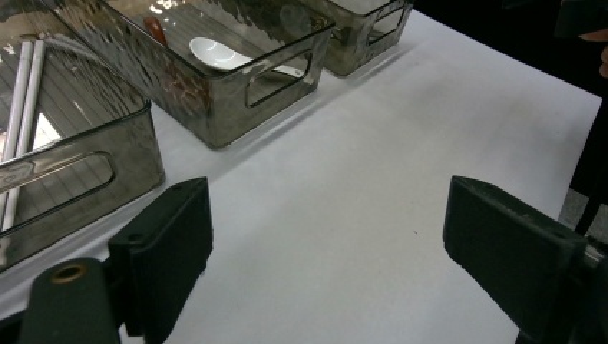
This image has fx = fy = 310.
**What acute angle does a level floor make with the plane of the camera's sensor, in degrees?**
39°

